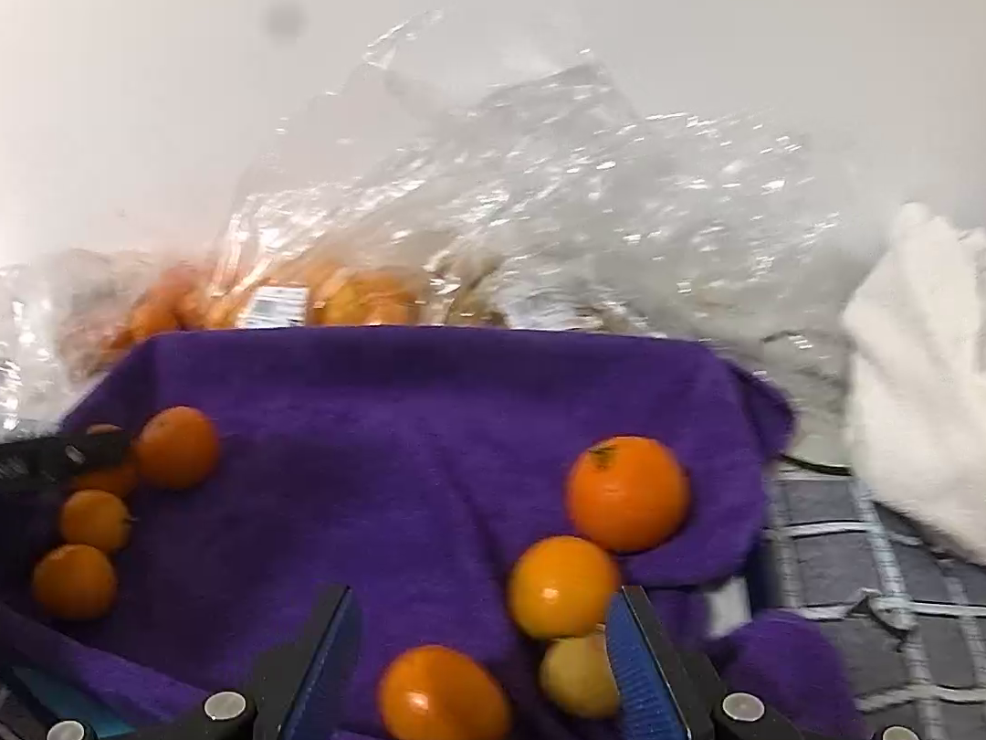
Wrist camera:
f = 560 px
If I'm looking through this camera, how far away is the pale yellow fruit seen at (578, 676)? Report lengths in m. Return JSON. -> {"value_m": 0.144}
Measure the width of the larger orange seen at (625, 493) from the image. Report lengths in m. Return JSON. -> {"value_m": 0.045}
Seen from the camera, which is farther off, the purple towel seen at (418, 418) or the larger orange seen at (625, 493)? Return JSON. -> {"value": "purple towel"}
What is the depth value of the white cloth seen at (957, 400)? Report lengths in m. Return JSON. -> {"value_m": 0.166}
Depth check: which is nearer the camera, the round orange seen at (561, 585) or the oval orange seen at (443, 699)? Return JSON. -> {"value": "oval orange"}
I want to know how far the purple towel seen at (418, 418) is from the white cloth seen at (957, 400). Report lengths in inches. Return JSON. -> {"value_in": 9.7}
